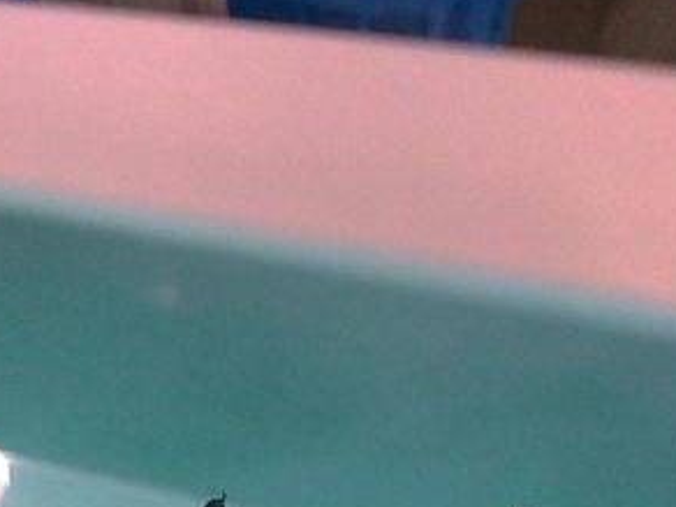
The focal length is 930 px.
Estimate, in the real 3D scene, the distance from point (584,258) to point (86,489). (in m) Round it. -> Around 0.15 m
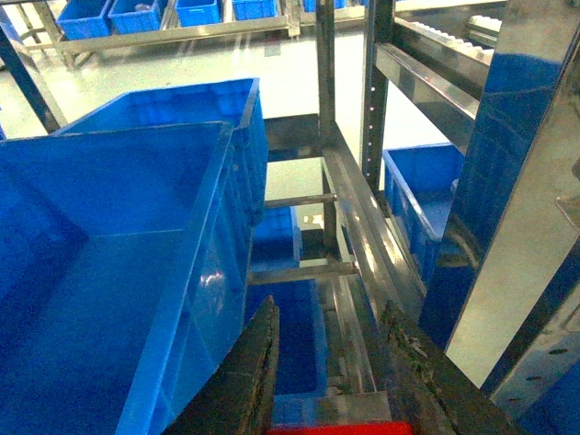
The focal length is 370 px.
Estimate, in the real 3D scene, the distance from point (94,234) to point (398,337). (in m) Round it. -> Around 0.58 m
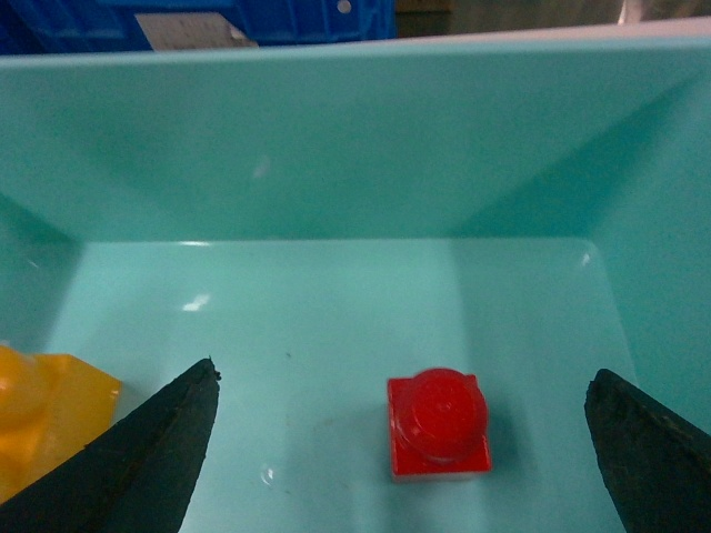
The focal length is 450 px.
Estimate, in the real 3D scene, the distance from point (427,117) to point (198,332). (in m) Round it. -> Around 0.14 m
